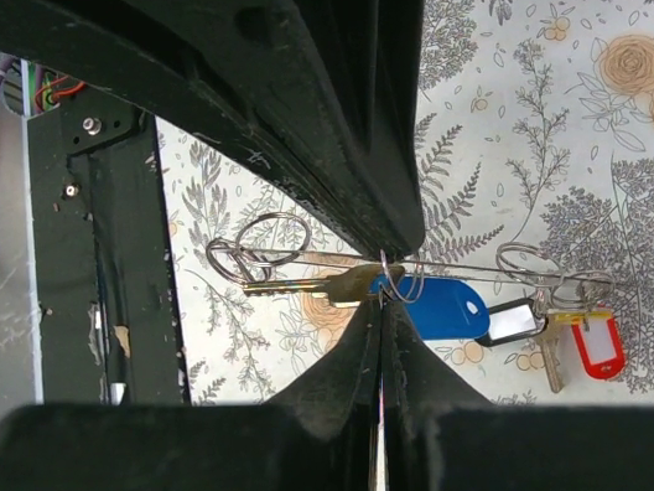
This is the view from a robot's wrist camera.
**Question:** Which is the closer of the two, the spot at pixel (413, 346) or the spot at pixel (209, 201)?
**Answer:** the spot at pixel (413, 346)

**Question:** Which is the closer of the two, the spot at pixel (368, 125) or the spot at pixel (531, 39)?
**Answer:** the spot at pixel (368, 125)

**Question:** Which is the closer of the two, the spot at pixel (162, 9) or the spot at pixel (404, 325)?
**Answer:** the spot at pixel (162, 9)

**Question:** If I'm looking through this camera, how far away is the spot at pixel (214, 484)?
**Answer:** 0.032m

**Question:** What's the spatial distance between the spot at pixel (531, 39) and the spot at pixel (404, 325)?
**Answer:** 0.285m

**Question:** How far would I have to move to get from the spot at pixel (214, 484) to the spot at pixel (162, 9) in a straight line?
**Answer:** 0.070m

